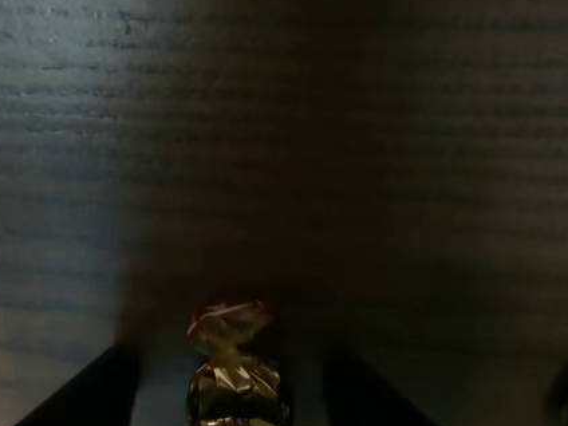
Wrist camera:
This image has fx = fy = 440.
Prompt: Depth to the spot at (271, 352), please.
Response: 0.092 metres

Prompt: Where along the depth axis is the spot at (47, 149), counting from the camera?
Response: 0.073 metres

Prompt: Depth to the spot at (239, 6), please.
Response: 0.069 metres

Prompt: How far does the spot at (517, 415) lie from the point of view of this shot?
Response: 0.105 metres

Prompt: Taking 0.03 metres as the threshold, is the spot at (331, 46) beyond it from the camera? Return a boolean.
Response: true

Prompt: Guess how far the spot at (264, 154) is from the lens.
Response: 0.078 metres

